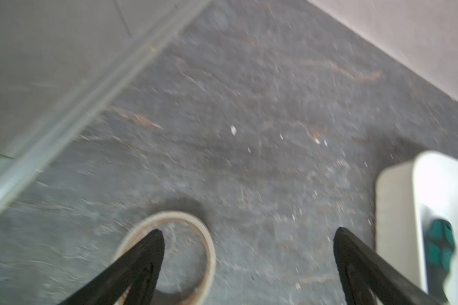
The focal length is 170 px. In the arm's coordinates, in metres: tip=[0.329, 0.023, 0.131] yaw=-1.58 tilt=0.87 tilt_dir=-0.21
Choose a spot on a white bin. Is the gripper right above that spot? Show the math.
White bin: at (432, 187)
Where the gripper would land: (225, 230)
Offset right in the picture ≈ 0.328 m
Offset up in the picture ≈ 0.054 m
Picture right, in the arm's axes = (cos(yaw), sin(yaw)) = (cos(-1.58), sin(-1.58)) = (-0.009, -1.000)
Picture up, in the arm's axes = (-sin(yaw), cos(yaw)) = (1.000, -0.009)
Move = offset right * picture right + offset up * picture up = 0.328 * (-0.009, -1.000) + 0.054 * (1.000, -0.009) = (0.051, -0.328) m
New position = tip + move = (0.329, 0.023) + (0.051, -0.328) = (0.380, -0.305) m
Length of the move = sqrt(0.051^2 + (-0.328)^2) = 0.332 m
Lined up (within 0.02 m)? 0.332 >= 0.02, so no
